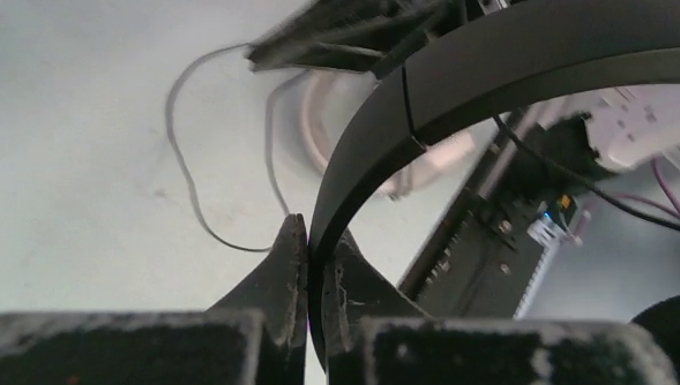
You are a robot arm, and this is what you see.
> Please report the distance between the lens and the spot at (x=455, y=249). A rough figure will do. Reply in plain English.
The camera depth at the spot at (x=455, y=249) is 63 cm.
> Estimate depth: the spot at (x=359, y=183). A rough figure will do. Reply in plain English.
The spot at (x=359, y=183) lies at roughly 9 cm from the camera.
> Q: distance between the spot at (x=363, y=42) and the spot at (x=503, y=365)? A rough figure will do. Reply in plain English.
From the spot at (x=363, y=42) to the spot at (x=503, y=365) it is 25 cm.
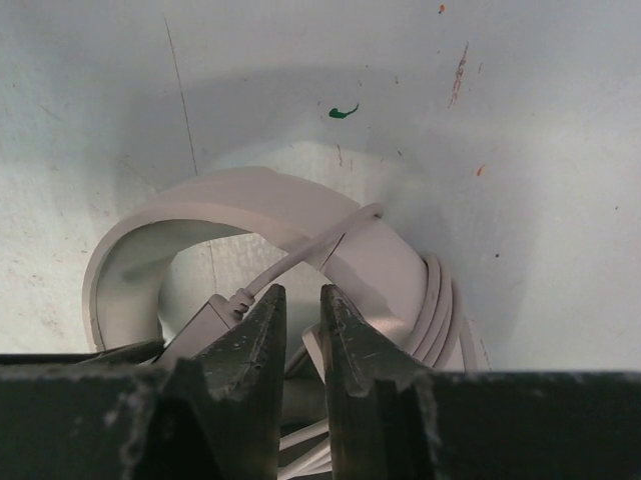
> Please report the distance between the lens and the spot at (x=410, y=325). A rough figure will do. Reply in plain English.
The camera depth at the spot at (x=410, y=325) is 14 cm.
> Estimate depth: the spot at (x=535, y=153). A rough figure will do. Reply in plain English.
The spot at (x=535, y=153) lies at roughly 18 cm from the camera.
> Q: distance between the spot at (x=498, y=149) and the spot at (x=45, y=52)? A rough figure will do. Reply in plain English.
From the spot at (x=498, y=149) to the spot at (x=45, y=52) it is 20 cm.
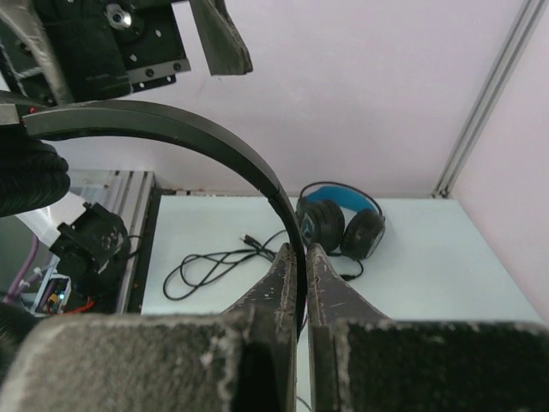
> Please report the distance between the lens and the spot at (x=206, y=275). A rough figure will do. Reply in plain English.
The camera depth at the spot at (x=206, y=275) is 65 cm.
> Estimate depth: the spot at (x=275, y=245). A rough figure will do. Reply in plain English.
The spot at (x=275, y=245) lies at roughly 72 cm from the camera.
> Q: distance between the spot at (x=363, y=81) and the spot at (x=488, y=264)? A rough figure will do. Reply in plain English.
From the spot at (x=363, y=81) to the spot at (x=488, y=264) it is 46 cm.
